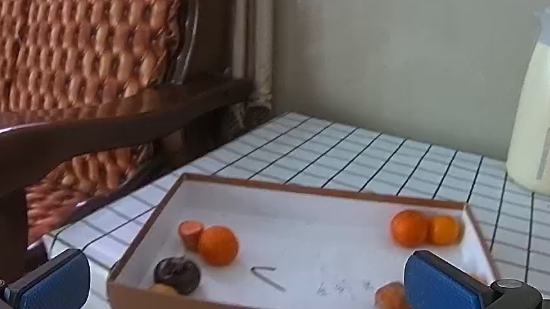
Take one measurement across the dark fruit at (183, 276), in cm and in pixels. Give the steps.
Physical size ≈ 4.2 cm
Edges: (156, 265), (200, 283)
Size in the image = √((200 − 156)² + (283 − 265)²) = 48 px
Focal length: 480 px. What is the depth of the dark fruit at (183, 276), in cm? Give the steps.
Distance = focal length × physical size ÷ size in the image = 480 × 4.2 ÷ 48 = 42.0 cm
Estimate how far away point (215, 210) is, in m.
0.55
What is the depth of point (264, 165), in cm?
69.8
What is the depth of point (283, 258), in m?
0.47
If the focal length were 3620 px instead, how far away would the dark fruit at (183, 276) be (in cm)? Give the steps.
Distance = focal length × physical size ÷ size in the image = 3620 × 4.2 ÷ 48 = 316.8 cm
